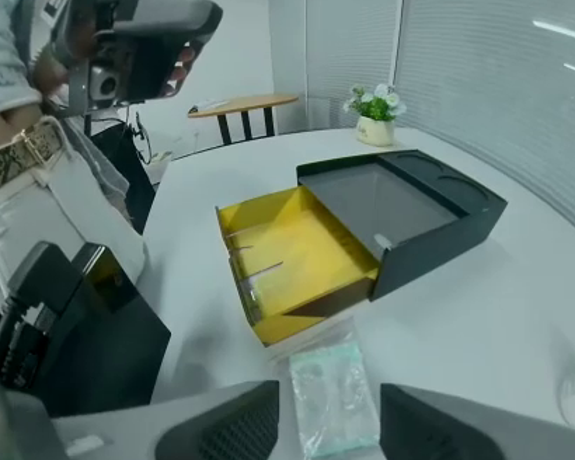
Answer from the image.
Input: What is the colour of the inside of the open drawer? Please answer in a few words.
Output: Bright yellow
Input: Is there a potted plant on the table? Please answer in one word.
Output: Yes
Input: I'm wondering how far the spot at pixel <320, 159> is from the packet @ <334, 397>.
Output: Just about 52.8 centimeters.
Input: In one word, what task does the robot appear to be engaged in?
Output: Packing
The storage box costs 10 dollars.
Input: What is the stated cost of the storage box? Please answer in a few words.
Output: 10 dollars
